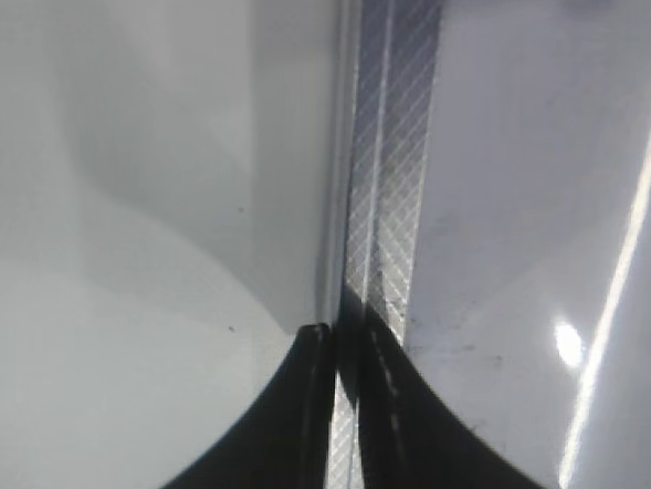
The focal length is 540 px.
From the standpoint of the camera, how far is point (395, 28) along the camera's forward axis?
0.335 feet

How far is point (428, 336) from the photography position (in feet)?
0.44

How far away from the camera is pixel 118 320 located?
0.12 metres

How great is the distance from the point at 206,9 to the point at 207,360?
79mm

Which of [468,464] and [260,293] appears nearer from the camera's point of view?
[468,464]

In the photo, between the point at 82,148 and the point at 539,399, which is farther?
the point at 539,399

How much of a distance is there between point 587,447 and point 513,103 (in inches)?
4.18

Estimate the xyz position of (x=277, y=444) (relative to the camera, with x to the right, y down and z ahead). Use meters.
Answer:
(-0.006, 0.027, 0.075)

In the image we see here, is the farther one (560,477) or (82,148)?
(560,477)

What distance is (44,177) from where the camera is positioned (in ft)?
0.35

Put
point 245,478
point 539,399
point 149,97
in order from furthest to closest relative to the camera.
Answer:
point 539,399, point 149,97, point 245,478

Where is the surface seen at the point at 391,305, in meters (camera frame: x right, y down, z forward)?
(0.016, 0.014, 0.128)

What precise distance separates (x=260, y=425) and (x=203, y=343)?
55 mm

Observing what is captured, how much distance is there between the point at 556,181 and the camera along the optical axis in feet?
0.40

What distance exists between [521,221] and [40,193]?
4.02 inches

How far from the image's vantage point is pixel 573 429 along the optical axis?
15.5cm

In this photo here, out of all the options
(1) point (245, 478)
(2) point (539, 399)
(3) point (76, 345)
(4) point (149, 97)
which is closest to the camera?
(1) point (245, 478)

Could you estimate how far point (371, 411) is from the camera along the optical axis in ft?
0.31

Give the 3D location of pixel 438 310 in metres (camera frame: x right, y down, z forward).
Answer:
(0.027, 0.016, 0.131)

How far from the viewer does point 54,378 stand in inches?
5.04

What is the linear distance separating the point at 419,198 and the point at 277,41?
0.144 ft

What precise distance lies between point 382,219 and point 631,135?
0.190 ft

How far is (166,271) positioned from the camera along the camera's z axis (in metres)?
0.12
